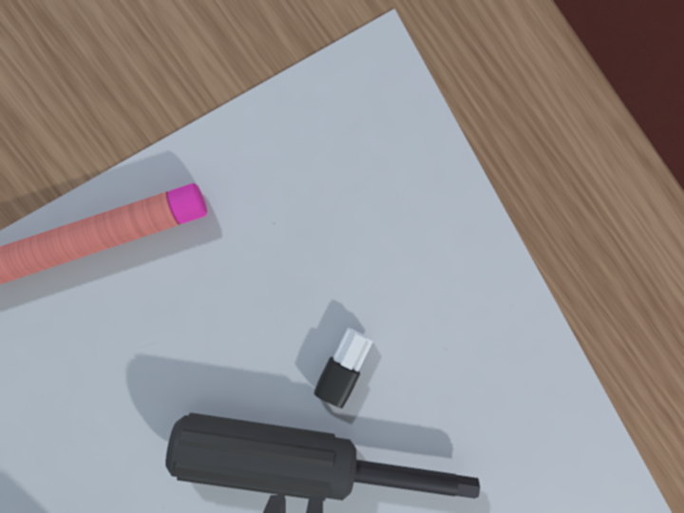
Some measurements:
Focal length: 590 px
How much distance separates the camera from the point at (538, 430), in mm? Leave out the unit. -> 271
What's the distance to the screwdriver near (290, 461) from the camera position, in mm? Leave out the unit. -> 240
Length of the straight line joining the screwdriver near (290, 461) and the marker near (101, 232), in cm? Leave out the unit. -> 12.2
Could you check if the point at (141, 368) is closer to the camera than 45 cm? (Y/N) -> Y.
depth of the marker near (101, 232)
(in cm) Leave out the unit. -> 24.3
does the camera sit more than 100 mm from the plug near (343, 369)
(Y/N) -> Y.
